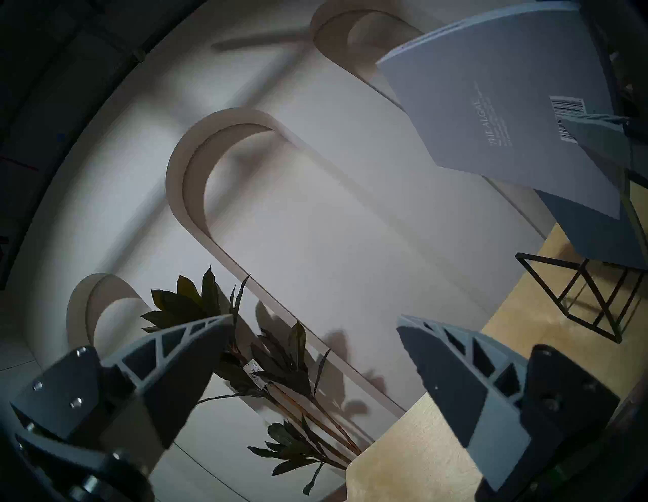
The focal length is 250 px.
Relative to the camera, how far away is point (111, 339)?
4.935 feet

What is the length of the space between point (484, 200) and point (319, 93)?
109.1 cm

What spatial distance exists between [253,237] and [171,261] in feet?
1.580

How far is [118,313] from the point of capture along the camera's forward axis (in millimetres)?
1508

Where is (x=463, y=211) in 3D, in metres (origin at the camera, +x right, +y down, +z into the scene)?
(0.780, -0.204, 1.258)

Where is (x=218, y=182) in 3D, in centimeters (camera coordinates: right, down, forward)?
(-63.5, -42.7, 153.0)

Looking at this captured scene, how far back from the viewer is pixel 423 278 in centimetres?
142.1

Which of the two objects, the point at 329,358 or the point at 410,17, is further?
the point at 410,17

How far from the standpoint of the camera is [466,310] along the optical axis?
1.392m

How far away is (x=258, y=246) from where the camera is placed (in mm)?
1494

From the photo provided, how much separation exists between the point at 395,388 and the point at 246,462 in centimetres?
108.9

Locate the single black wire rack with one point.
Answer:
(581, 298)

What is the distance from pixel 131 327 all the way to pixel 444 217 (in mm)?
2060

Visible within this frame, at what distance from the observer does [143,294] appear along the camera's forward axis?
51.75 inches

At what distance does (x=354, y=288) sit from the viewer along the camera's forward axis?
1.446 meters

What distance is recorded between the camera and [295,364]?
1.170m

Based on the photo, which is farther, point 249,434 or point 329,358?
point 249,434

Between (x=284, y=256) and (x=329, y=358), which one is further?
(x=284, y=256)
